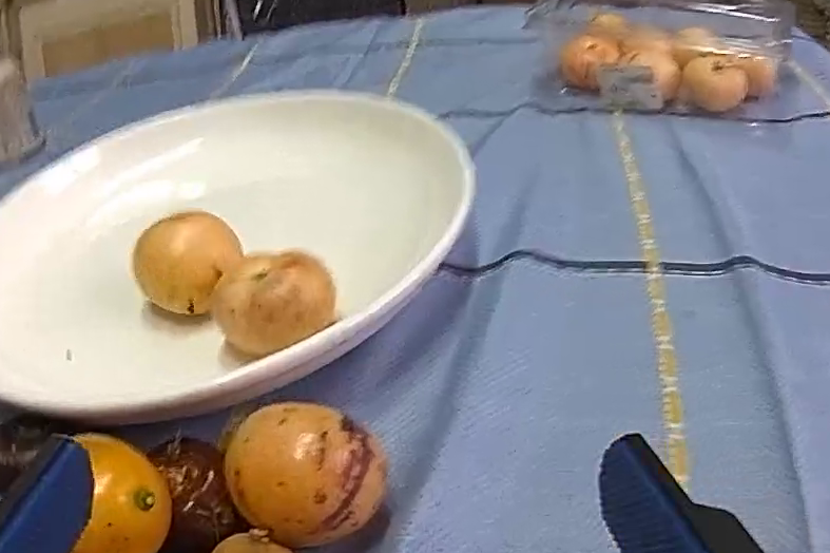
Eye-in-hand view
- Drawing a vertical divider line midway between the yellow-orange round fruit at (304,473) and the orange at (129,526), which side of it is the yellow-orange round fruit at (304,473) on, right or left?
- Right
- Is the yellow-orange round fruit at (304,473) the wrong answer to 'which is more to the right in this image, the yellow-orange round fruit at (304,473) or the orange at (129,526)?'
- No
